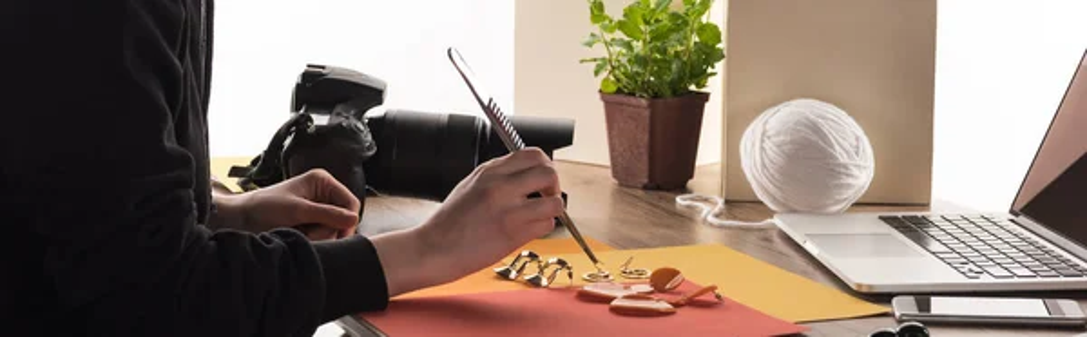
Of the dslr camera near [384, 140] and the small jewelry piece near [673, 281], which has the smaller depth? The small jewelry piece.
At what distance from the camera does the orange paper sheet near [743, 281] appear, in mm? 1387 mm.
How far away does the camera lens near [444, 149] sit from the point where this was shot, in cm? 162 cm.
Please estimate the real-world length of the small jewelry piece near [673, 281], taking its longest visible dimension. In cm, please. 5 cm.
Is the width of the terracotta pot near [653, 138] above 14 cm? No.
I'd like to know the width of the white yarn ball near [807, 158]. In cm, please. 10 cm.
